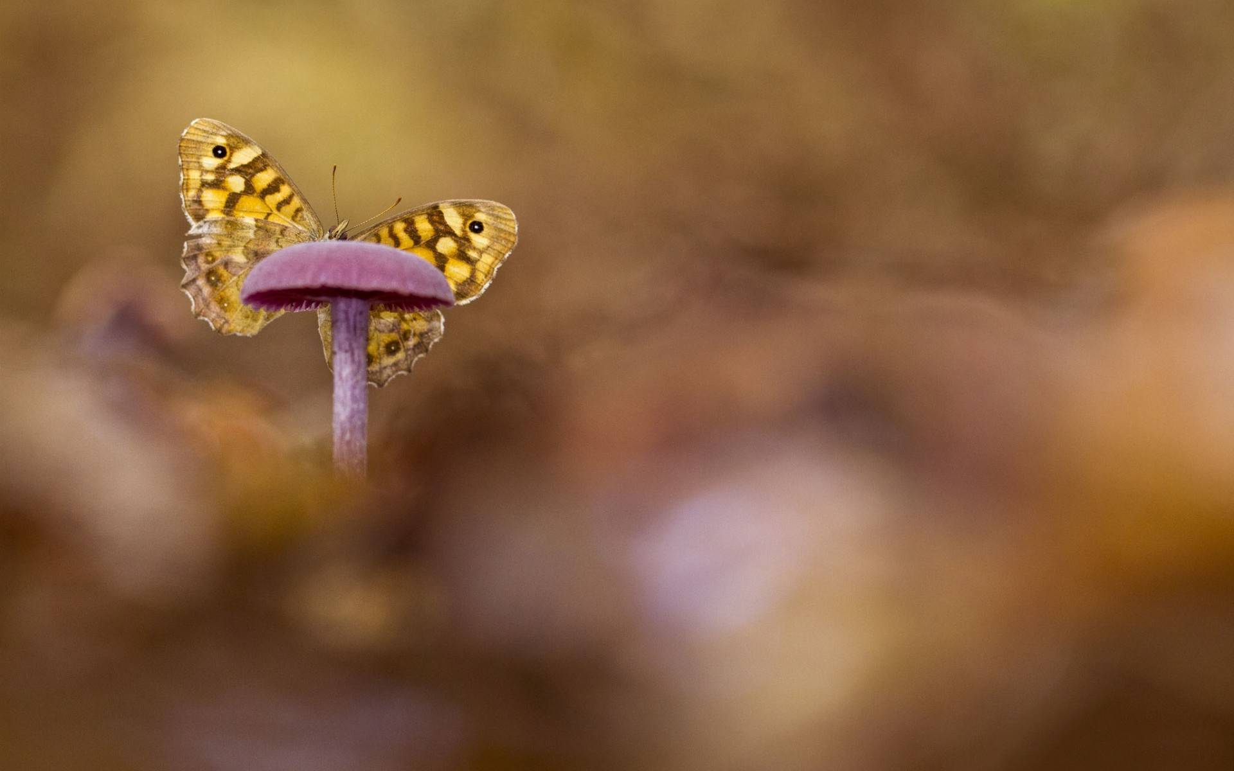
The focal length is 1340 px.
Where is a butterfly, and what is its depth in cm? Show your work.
Position in the image: (284, 217)
Endpoints: (180, 202), (486, 286)
Span in pixels = √((486 - 180)² + (286 - 202)²) = 317 px
True span ≈ 4.2 cm
Distance from the camera = focal length · true span / span in pixels = 1340 · 4.2 / 317 = 17.8 cm
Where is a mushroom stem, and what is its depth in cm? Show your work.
Position in the image: (351, 384)
Endpoints: (349, 297), (352, 475)
Span in pixels = √((352 - 349)² + (475 - 297)²) = 178 px
True span ≈ 2.1 cm
Distance from the camera = focal length · true span / span in pixels = 1340 · 2.1 / 178 = 15.8 cm
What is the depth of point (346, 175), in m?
0.171
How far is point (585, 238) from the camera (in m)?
0.159
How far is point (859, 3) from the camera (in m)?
0.156
